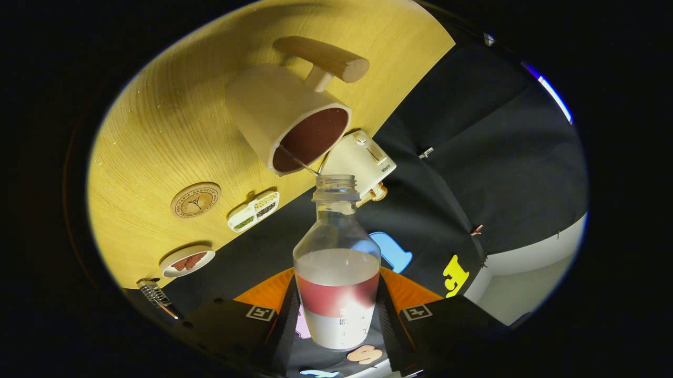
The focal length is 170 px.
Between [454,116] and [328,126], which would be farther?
[454,116]

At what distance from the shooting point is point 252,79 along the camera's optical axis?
0.100 m

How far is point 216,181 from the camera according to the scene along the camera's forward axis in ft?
0.675

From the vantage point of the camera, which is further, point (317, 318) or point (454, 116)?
point (454, 116)

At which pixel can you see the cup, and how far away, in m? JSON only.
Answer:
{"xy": [286, 123], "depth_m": 0.091}

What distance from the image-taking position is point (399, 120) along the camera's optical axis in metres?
0.945

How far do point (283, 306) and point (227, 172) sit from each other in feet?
0.742

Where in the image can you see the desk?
(157, 131)

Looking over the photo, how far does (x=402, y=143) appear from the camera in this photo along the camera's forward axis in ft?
3.431

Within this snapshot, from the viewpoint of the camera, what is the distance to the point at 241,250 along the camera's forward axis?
57.1 cm

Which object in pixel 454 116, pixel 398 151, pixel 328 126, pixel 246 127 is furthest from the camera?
pixel 398 151

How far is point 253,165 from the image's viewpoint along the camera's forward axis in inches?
10.26

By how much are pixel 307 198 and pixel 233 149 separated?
56.9 centimetres

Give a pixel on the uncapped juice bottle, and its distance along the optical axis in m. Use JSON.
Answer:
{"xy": [336, 273], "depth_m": 0.093}

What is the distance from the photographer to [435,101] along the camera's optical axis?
69.9 centimetres

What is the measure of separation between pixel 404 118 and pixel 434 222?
30.24 inches

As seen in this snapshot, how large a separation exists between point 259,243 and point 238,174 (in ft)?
1.565

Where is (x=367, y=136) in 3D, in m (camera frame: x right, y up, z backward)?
(0.074, 0.194, -0.463)

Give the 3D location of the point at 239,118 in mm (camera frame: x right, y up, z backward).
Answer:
(-85, 73, -112)

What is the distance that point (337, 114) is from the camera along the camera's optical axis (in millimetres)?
130
